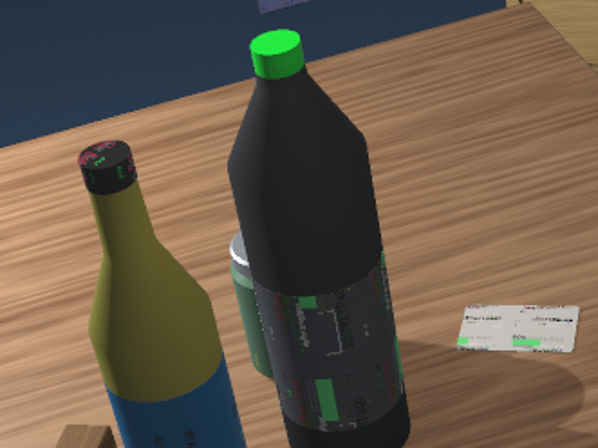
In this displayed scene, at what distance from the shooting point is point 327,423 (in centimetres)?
102.6

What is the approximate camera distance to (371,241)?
969mm

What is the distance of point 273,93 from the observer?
3.008ft

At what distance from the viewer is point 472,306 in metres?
1.181

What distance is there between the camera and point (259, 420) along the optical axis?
1113 mm

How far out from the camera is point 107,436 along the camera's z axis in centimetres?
107.8

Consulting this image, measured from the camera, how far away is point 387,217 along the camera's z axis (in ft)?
4.267
